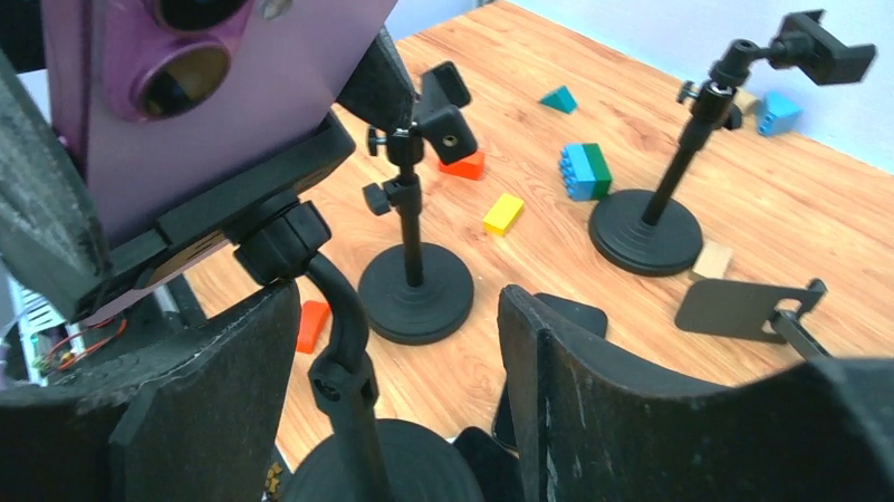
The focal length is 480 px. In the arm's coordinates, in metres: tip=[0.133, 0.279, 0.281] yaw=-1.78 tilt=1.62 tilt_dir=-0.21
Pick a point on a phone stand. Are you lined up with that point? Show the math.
Phone stand: pixel (415, 285)
Where the gripper would land if lowered straight down: (396, 289)
Gap right in the image ≈ -0.009 m, ignoring height (the point only appears right of the landing spot because of the viewpoint)
Gap up in the image ≈ 0.179 m
Image right, in the arm's axes = (cos(yaw), sin(yaw)) = (cos(-1.78), sin(-1.78)) = (-0.208, -0.978)
Image up, in the arm's axes = (-sin(yaw), cos(yaw)) = (0.978, -0.208)
Move = gap right × image right + gap up × image up = -0.009 × (-0.208, -0.978) + 0.179 × (0.978, -0.208) = (0.177, -0.028) m
Target = tip + move = (0.133, 0.279) + (0.177, -0.028) = (0.310, 0.251) m
Length of the move = √(0.177² + (-0.028)²) = 0.179 m
Lined up (within 0.02 m)? 0.179 ≥ 0.02, so no
